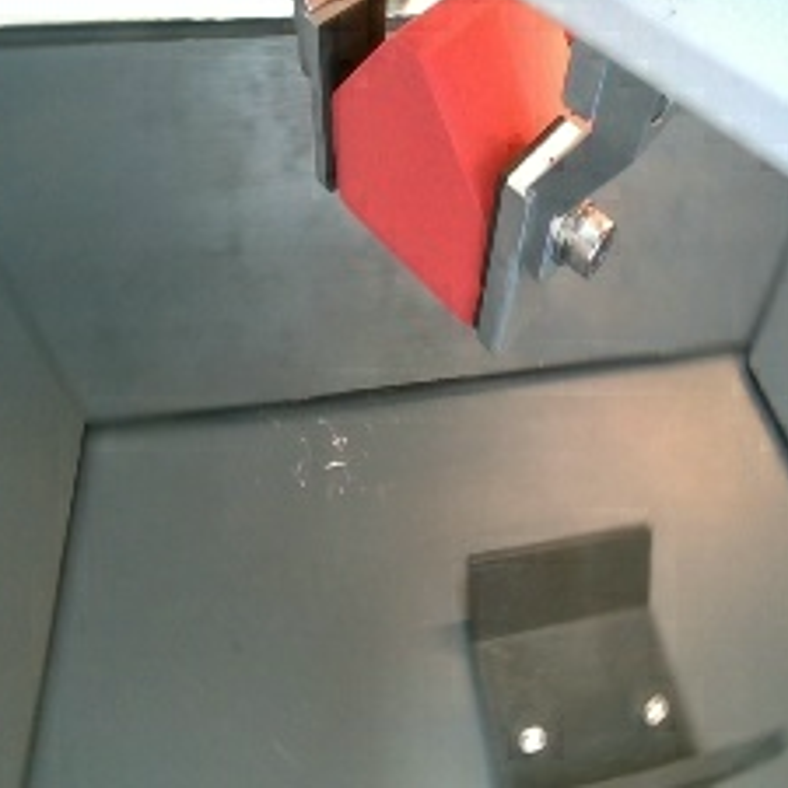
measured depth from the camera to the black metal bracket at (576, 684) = 0.323 m
